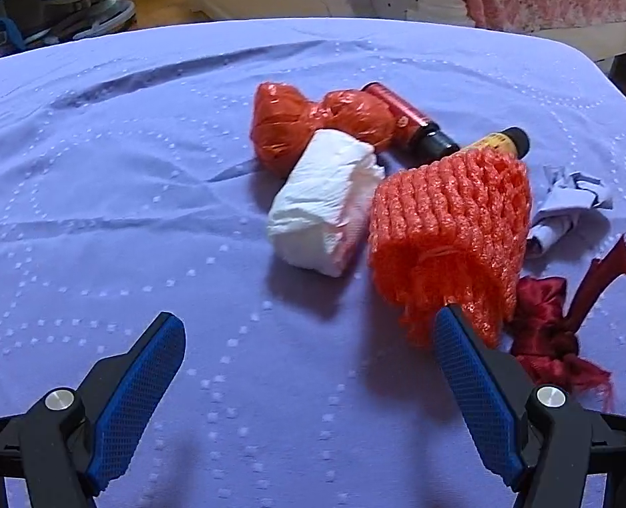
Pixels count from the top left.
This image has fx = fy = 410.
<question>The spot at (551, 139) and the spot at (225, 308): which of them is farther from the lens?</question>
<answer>The spot at (551, 139)</answer>
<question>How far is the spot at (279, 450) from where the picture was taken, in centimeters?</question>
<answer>13.1 cm</answer>
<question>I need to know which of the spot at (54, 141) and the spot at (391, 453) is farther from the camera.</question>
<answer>The spot at (54, 141)</answer>
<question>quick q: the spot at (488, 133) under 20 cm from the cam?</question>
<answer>No</answer>
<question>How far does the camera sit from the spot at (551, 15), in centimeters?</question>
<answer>80.2 cm</answer>
